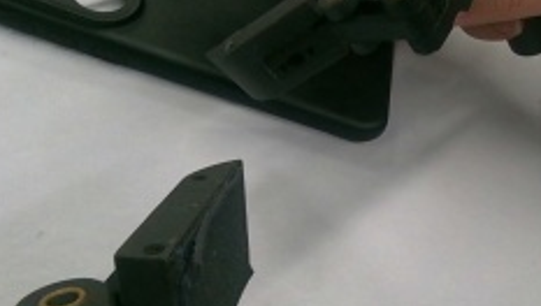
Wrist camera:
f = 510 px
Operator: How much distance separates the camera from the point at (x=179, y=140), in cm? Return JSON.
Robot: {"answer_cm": 18}
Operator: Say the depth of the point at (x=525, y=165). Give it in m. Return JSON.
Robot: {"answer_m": 0.22}
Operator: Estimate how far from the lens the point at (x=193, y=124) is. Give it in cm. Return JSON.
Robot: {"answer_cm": 19}
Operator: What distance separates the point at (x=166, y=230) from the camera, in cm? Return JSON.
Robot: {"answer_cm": 8}
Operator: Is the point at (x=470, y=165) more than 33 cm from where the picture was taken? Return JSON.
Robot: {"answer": false}
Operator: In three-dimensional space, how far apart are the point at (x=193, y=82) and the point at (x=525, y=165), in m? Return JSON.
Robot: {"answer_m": 0.15}
